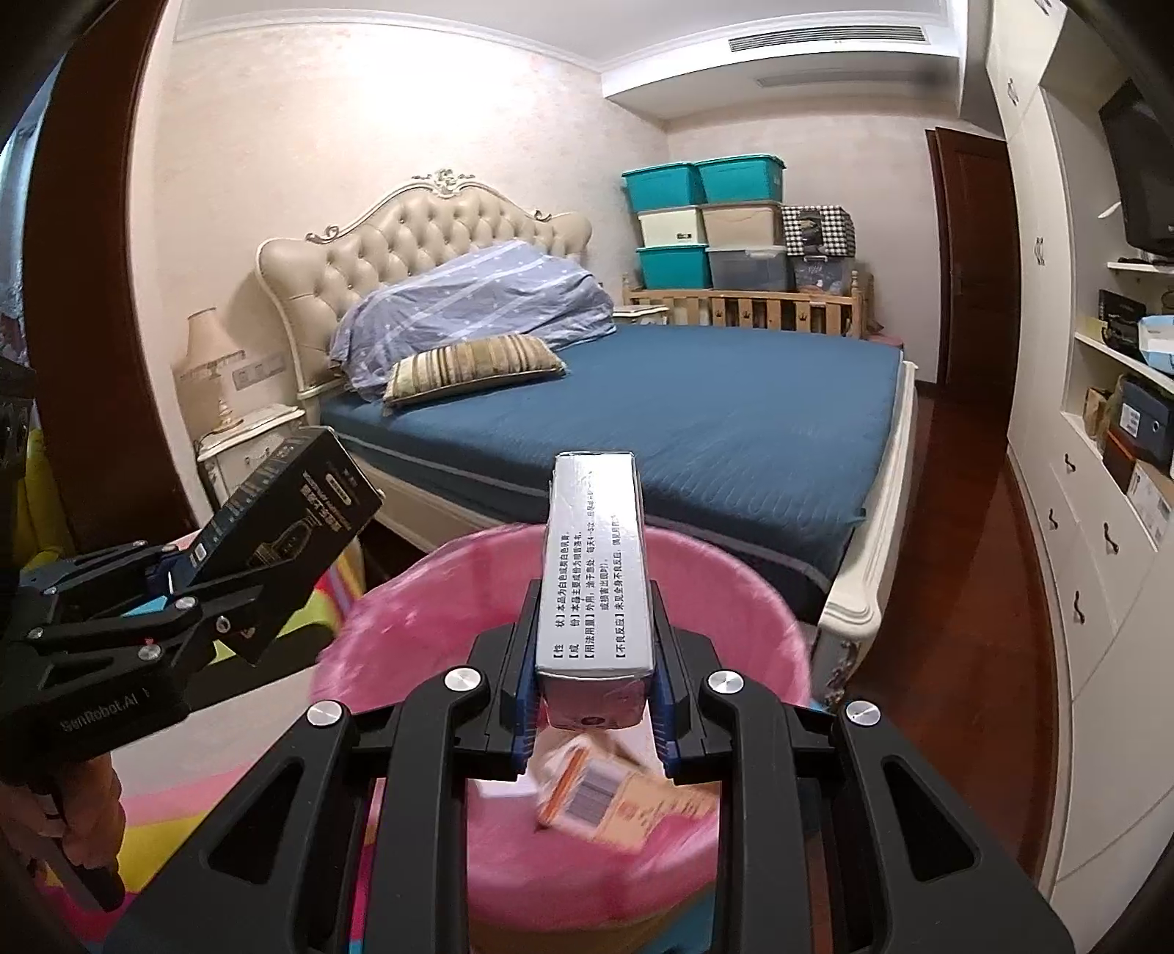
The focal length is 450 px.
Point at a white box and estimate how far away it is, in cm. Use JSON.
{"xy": [593, 660], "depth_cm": 8.7}
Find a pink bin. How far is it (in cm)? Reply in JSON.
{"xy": [413, 627], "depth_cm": 25.0}
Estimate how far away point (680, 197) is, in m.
2.751
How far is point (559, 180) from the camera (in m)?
2.583
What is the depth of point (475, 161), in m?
2.092
